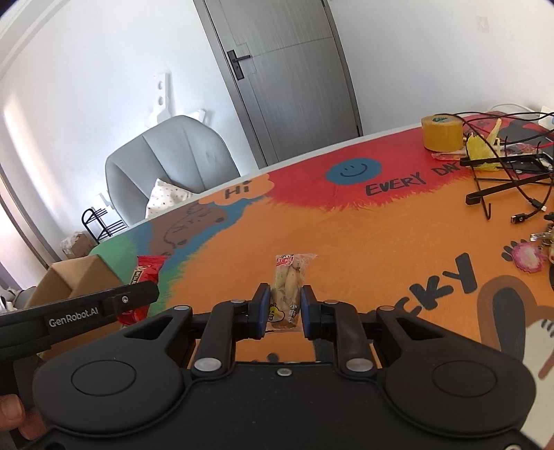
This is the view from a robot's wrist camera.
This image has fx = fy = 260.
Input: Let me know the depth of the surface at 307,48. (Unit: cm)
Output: 151.6 cm
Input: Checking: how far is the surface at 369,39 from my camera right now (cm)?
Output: 110.1 cm
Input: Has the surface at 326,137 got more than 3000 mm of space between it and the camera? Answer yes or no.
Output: No
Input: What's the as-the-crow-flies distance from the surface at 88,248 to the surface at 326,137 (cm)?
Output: 245.7 cm
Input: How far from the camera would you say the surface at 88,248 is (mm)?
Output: 2032 mm
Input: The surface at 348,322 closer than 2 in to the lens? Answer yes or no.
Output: No
